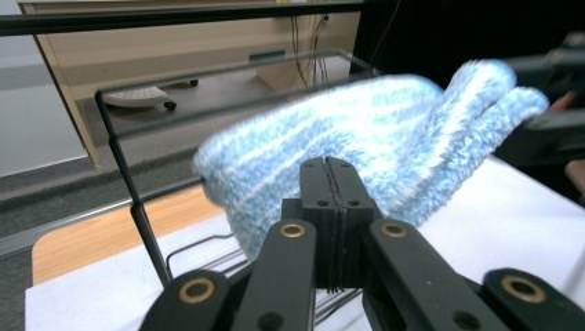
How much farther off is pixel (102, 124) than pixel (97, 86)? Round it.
Approx. 40 centimeters.
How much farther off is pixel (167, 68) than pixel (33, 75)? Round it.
Approx. 28 centimeters.
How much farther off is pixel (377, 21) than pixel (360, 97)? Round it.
Approx. 118 centimeters.
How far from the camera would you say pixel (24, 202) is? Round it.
Approx. 116 centimeters.
